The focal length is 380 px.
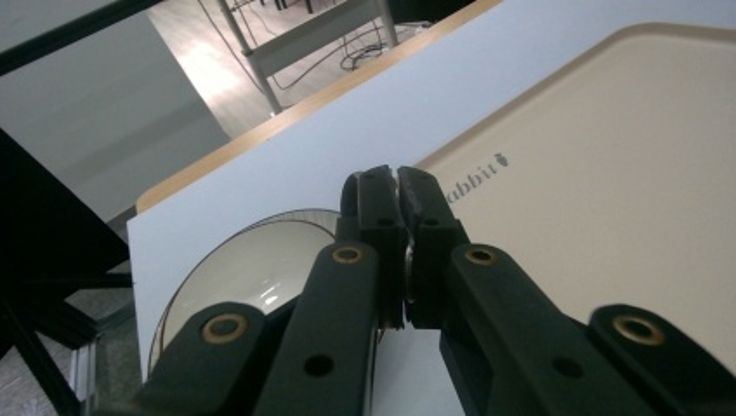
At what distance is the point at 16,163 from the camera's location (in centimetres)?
105.3

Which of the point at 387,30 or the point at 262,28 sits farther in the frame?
the point at 262,28

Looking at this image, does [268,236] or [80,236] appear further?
[80,236]

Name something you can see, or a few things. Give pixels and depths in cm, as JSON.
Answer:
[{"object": "plate", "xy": [243, 271], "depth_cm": 25.7}]

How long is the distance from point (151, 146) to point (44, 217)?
67.4 centimetres

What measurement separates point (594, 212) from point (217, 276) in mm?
268

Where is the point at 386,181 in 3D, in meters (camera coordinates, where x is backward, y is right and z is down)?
(-0.116, 0.006, -0.008)

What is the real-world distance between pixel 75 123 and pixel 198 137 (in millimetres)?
478

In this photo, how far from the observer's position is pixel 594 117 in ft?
1.124

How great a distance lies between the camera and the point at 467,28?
0.575m

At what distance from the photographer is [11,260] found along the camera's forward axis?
1.113m

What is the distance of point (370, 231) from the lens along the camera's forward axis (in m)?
0.087

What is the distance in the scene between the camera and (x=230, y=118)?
95.60 inches

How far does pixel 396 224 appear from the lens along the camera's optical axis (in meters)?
0.088

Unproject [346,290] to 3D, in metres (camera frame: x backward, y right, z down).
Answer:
(-0.068, -0.004, 0.015)

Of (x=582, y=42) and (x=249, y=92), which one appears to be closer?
(x=582, y=42)

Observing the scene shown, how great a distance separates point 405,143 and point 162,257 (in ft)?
0.936

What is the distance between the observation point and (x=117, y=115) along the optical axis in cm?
160.9
